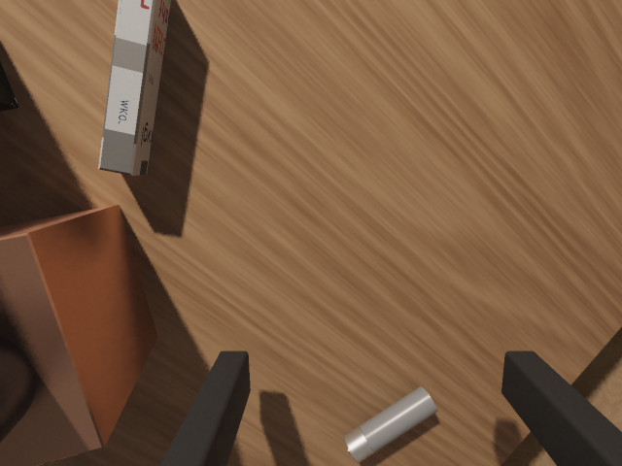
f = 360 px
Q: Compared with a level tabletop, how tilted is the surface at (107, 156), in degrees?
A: 0
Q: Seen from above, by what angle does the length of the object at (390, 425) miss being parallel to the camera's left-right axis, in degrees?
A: 29
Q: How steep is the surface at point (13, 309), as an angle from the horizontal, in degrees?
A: 0
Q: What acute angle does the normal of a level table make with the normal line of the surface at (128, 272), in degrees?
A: 90
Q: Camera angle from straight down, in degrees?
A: 15
